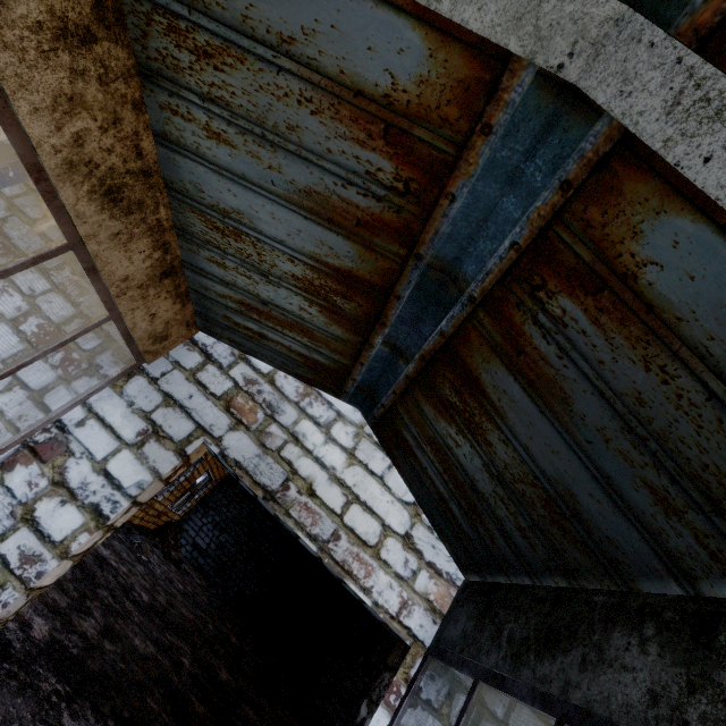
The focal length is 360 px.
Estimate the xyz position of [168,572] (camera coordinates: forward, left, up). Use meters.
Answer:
(11.77, 6.31, -6.78)

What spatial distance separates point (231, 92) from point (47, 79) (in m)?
0.73

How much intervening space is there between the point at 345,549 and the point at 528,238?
2761 millimetres

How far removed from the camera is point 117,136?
1.87 m

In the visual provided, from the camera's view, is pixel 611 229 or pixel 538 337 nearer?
pixel 611 229

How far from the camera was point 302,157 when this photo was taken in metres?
1.79

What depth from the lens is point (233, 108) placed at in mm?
1727

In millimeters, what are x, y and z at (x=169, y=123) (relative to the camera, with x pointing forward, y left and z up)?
(1920, 1023, 1269)

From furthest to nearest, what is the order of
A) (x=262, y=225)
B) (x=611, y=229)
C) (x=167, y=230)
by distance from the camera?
(x=167, y=230), (x=262, y=225), (x=611, y=229)

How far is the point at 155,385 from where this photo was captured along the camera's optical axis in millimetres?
3340

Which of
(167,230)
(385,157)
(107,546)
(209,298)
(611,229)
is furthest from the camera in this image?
(107,546)

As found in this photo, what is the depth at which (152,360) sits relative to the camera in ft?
11.2

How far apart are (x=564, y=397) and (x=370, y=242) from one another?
1.28 meters

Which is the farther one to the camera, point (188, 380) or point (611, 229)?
point (188, 380)

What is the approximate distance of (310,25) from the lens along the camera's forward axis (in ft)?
4.47

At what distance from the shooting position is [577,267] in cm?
144

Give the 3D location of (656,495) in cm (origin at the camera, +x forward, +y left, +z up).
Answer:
(152, -123, -55)

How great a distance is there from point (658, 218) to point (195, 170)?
2.23 meters

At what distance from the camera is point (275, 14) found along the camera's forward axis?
54.2 inches

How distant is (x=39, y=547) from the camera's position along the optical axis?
2596 millimetres

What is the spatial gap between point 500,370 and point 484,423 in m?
0.43

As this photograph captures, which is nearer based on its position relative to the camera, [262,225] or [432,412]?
[262,225]

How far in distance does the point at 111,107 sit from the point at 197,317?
76.1 inches
